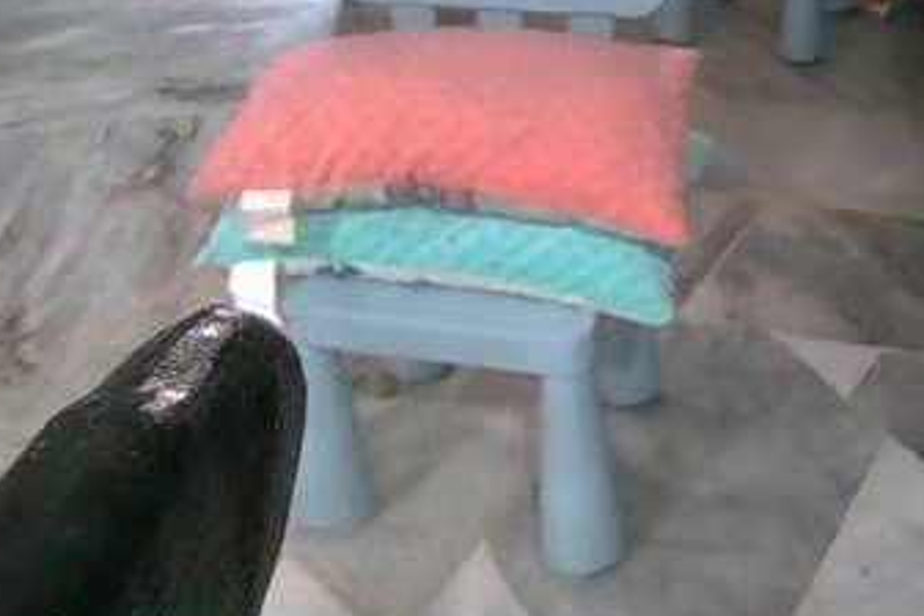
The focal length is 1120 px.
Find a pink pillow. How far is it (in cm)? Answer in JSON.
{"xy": [537, 125], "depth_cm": 96.3}
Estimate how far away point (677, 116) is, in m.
1.01
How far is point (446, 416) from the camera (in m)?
1.34
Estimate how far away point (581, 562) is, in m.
1.12
